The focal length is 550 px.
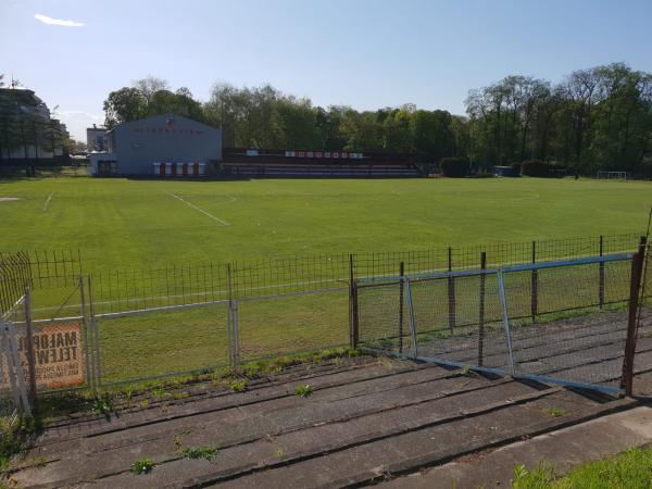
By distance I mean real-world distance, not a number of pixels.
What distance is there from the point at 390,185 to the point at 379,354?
2227 inches

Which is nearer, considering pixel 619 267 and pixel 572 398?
pixel 572 398

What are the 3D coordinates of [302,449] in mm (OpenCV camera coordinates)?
(-267, 2342, 6297)

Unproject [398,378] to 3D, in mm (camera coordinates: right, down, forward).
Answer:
(1155, 2146, 8805)

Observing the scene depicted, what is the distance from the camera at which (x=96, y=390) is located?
875 centimetres

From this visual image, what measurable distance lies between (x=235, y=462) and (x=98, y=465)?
4.94ft

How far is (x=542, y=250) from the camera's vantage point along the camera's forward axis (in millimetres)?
22484

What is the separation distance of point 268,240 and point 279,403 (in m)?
16.8

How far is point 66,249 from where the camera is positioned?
22391 millimetres

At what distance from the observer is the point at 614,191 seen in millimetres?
56562

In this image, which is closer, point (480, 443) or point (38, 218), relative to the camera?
point (480, 443)

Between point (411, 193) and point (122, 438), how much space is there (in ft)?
153

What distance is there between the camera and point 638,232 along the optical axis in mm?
27547

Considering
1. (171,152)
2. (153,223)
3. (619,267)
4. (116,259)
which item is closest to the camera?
(619,267)

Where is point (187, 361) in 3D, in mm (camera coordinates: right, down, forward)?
(-2673, 2254, 10625)

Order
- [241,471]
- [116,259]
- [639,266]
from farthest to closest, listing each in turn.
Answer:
1. [116,259]
2. [639,266]
3. [241,471]

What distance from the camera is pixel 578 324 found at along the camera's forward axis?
38.5 feet

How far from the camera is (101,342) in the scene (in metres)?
11.6

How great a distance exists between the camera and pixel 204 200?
42438 mm

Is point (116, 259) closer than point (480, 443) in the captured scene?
No

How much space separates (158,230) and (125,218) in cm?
524

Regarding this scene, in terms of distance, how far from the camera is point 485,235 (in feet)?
86.5

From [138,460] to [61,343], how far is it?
12.2 ft
